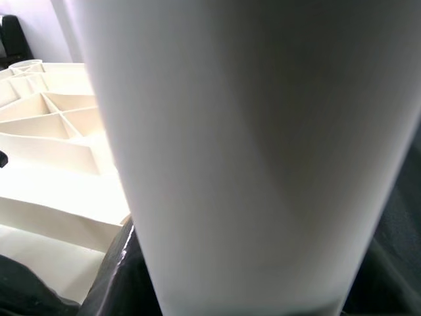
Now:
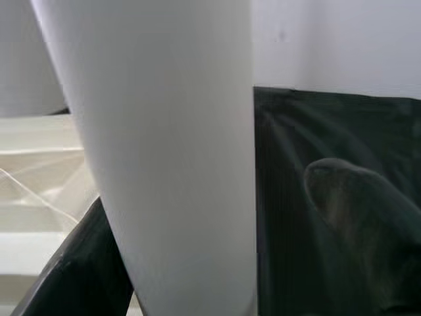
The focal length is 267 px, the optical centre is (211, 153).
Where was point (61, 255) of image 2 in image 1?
on the gripper
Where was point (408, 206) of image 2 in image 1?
on the gripper
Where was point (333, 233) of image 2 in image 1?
on the gripper
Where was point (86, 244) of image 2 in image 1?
on the gripper
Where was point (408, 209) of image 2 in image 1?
on the gripper
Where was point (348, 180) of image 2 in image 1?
on the gripper
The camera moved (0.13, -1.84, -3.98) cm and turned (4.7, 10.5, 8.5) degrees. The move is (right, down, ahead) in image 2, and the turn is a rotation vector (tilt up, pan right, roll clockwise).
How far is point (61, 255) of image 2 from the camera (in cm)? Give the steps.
Same point in image 1: it moves with the camera, so can't triangulate
Depth by eye ≈ 5.8 cm
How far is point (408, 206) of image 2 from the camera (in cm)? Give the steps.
Same point in image 1: it moves with the camera, so can't triangulate
Depth by eye ≈ 6.5 cm
